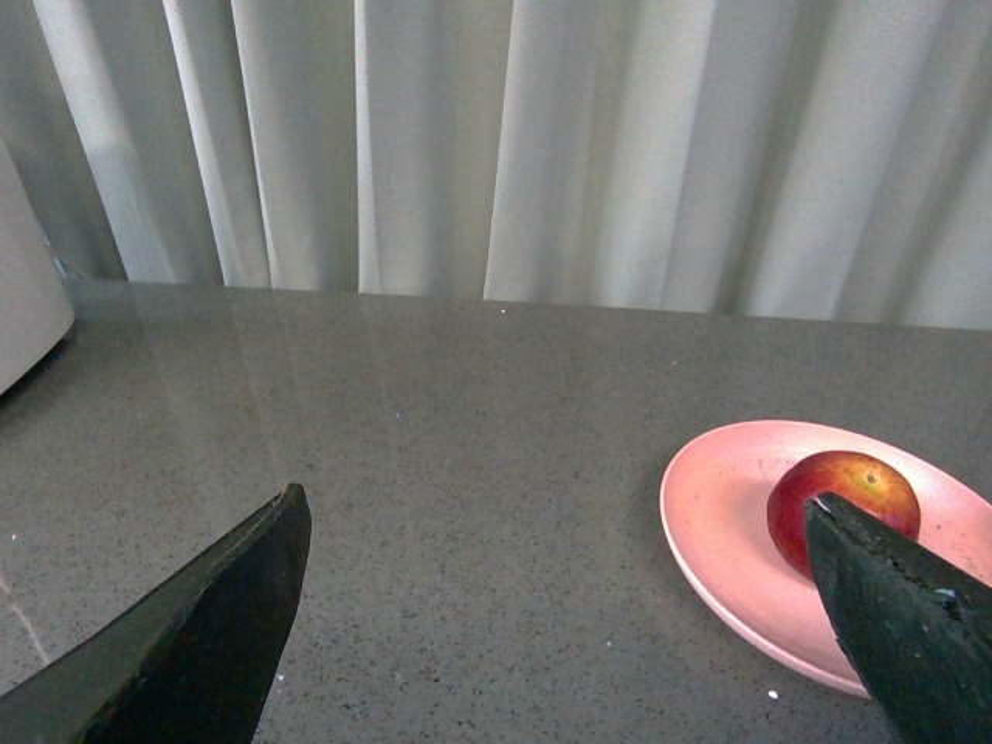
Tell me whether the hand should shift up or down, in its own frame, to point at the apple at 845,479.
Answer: down
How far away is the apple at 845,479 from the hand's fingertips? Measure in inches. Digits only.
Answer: 12.7
